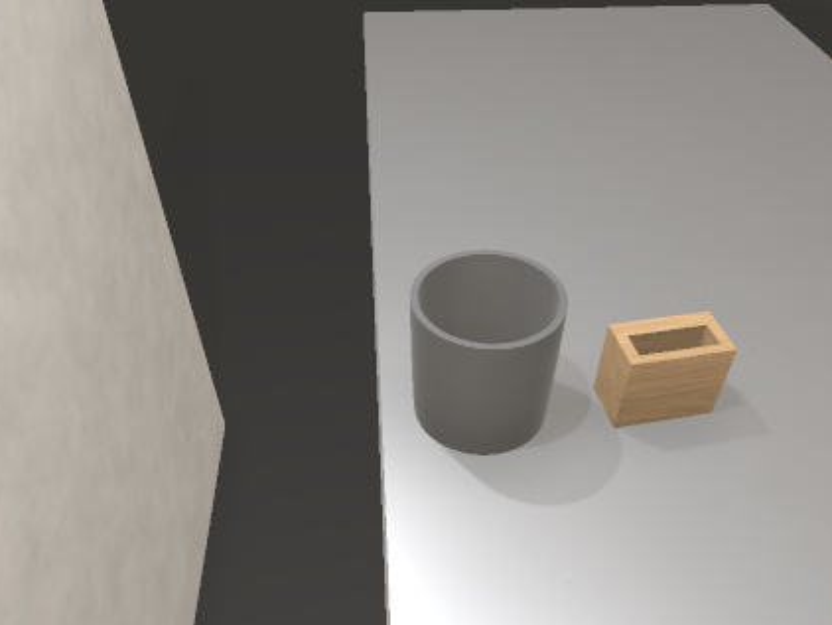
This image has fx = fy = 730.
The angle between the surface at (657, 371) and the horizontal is 89°.
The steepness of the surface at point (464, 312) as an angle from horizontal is 89°.
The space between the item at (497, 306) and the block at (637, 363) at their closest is 33 millimetres.
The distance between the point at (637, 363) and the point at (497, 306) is 95 millimetres.
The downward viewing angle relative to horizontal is 40°.
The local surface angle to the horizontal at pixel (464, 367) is 90°.
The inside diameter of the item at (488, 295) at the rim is 79 millimetres.
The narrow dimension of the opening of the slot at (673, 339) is 18 millimetres.
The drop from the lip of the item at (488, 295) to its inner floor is 85 millimetres.
